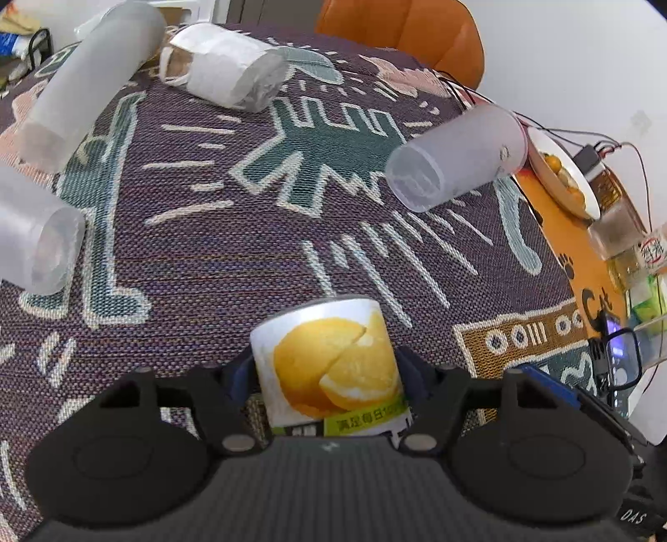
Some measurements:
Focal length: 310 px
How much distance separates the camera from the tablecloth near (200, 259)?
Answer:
17.1 cm or so.
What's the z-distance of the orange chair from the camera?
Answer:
It's roughly 57.2 cm from the lens.
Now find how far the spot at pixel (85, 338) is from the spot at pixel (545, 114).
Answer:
I get 110.6 cm.
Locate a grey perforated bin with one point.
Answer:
No grey perforated bin in view, so I can't say.
